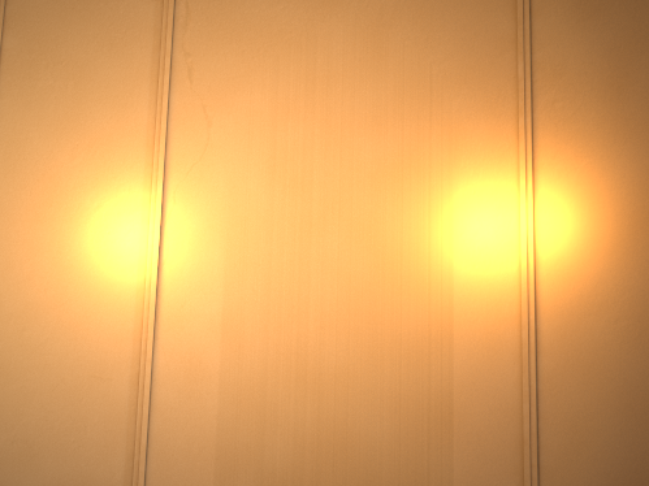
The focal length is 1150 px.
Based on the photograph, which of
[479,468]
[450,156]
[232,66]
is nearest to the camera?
[479,468]

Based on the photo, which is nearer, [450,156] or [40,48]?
[450,156]

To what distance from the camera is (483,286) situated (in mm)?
3965

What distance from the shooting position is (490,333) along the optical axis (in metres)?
3.92

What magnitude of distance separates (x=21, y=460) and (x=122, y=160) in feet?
3.82

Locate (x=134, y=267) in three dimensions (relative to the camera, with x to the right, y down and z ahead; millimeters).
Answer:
(-706, 89, 4265)

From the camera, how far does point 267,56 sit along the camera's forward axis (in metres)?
4.40

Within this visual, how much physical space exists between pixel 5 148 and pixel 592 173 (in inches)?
85.0

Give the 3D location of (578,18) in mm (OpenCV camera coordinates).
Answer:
(879, -779, 4016)

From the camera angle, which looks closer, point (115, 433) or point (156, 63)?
point (115, 433)

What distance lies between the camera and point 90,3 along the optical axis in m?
4.50

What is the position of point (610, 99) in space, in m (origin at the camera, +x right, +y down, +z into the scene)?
(0.96, -0.48, 3.89)

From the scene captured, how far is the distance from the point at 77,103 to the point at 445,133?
1.42m

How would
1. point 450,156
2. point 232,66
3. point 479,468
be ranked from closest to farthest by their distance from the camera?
1. point 479,468
2. point 450,156
3. point 232,66

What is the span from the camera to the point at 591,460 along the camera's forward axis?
3684 mm

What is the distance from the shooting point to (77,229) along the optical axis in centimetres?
430

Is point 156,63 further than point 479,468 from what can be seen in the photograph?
Yes

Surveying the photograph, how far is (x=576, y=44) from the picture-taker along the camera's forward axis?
13.1ft

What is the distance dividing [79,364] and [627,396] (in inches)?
75.3

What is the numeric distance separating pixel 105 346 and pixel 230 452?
60 centimetres

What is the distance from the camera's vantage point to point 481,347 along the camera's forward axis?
392cm

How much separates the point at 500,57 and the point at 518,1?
0.68 ft

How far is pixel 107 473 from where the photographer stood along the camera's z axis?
4.10 meters
